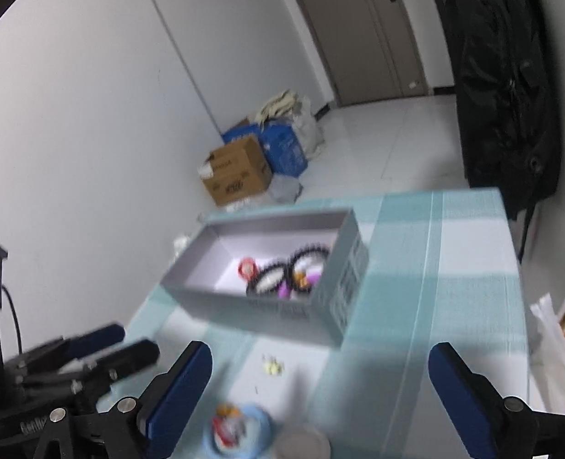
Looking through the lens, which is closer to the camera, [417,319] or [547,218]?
[417,319]

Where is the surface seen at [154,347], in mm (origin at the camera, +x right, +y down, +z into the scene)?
(-84, 71, 156)

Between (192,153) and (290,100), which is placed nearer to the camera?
(192,153)

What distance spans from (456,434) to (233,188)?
1.204m

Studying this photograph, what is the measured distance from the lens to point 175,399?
7.0 cm

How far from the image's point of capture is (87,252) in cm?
86.2

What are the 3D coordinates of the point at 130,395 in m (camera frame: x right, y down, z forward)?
(-0.178, 0.174, 0.242)

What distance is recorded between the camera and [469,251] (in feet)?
0.686

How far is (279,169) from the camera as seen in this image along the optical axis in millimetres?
1386

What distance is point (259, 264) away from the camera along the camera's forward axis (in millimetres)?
323

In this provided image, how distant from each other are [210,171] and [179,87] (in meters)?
0.476

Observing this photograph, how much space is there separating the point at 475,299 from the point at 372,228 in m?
0.141

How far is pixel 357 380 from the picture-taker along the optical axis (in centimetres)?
16.9

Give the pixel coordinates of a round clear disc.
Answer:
(303,450)

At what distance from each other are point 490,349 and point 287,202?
1152 mm

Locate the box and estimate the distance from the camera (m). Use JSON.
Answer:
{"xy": [259, 309], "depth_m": 0.200}

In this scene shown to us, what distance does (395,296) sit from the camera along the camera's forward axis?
21.2cm

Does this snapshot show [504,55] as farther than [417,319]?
Yes

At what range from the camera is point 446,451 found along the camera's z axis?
0.102 m

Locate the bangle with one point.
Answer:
(241, 432)
